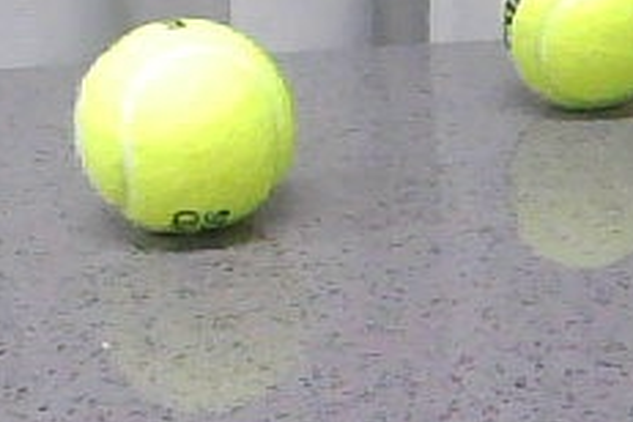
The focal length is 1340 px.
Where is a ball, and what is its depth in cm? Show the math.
Pixel: (184, 119)
Opposite edges: (75, 126), (294, 126)
Span in pixels = 294 − 75 = 219 px
Actual span ≈ 7.1 cm
Distance = focal length × actual span ÷ span in pixels = 1340 × 7.1 ÷ 219 = 43.4 cm
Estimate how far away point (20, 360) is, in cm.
37.1
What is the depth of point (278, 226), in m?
0.452
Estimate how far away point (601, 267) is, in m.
0.397
